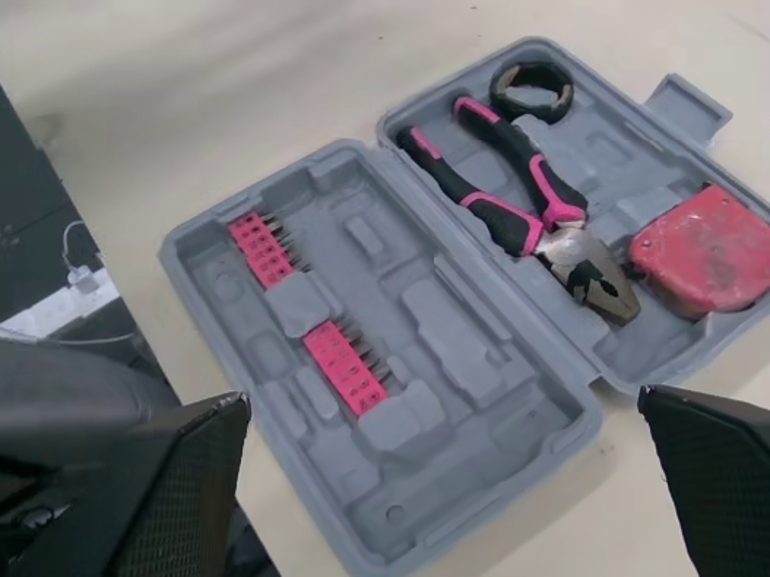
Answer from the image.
Which of the image's two halves, left or right, should you print if you want the pliers near 577,256 in the print?

right

For a grab at the centre of this view, which way would the grab be too far relative to the pliers near 577,256, left or right?

left

